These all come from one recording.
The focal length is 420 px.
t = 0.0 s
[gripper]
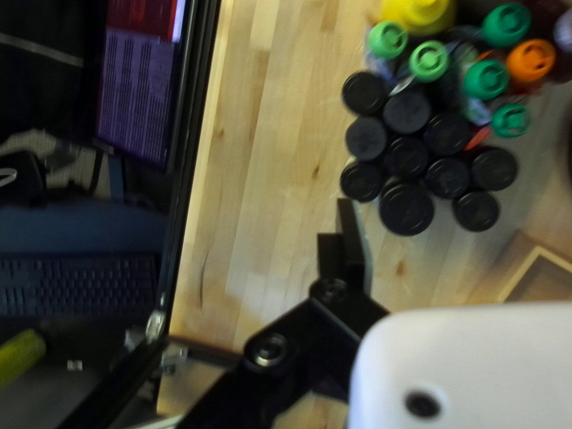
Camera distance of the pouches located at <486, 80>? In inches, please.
Around 13.4 in.

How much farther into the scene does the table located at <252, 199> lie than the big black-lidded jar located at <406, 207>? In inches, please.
Around 6.3 in.

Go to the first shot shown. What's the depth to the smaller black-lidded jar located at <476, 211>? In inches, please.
Around 16.4 in.

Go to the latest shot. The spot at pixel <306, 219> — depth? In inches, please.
Around 22.2 in.

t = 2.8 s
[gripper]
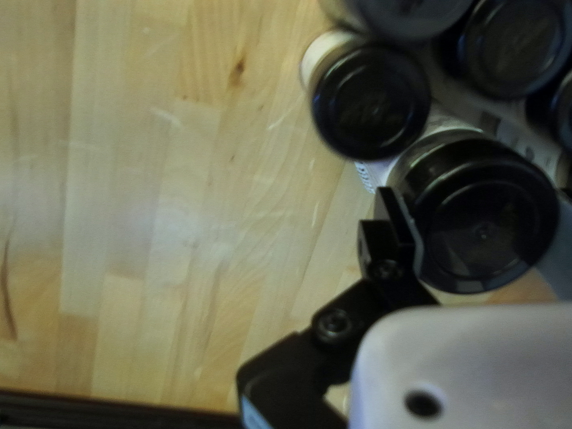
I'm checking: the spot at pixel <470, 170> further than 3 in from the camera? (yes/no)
Yes.

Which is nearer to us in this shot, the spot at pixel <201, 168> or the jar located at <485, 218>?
The jar located at <485, 218>.

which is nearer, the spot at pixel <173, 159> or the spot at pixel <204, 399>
The spot at pixel <173, 159>.

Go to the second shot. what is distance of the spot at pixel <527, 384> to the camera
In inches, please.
Around 2.7 in.

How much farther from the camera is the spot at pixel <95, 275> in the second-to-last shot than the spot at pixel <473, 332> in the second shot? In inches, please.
31.1 in.

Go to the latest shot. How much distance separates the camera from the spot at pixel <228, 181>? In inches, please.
Around 11.0 in.

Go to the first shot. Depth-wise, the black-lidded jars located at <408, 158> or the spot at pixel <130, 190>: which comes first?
The black-lidded jars located at <408, 158>.

